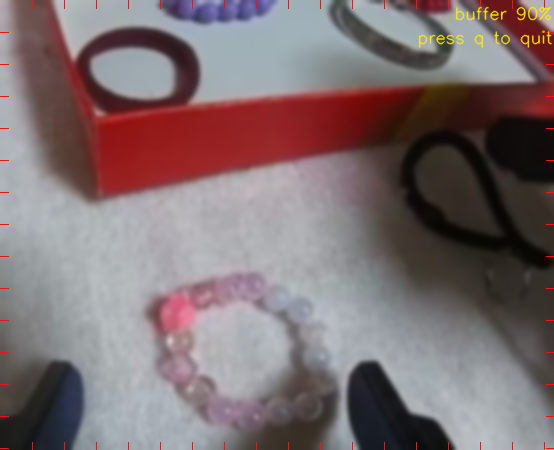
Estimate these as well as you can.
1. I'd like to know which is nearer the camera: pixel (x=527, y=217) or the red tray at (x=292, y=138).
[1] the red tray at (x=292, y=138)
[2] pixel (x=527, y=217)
[1]
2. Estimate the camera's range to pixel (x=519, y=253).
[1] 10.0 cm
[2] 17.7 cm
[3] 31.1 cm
[2]
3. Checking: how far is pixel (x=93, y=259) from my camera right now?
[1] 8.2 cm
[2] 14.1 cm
[2]
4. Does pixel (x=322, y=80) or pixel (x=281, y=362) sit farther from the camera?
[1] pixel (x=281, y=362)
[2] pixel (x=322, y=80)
[2]
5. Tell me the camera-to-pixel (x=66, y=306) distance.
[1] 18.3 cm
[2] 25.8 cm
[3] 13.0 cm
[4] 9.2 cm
[3]
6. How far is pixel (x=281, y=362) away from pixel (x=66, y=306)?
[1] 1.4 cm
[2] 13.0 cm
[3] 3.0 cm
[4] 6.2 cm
[4]
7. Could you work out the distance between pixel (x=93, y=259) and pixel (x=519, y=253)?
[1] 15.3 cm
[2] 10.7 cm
[1]
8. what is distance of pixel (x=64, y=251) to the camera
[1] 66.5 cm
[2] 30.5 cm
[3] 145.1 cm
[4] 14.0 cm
[4]
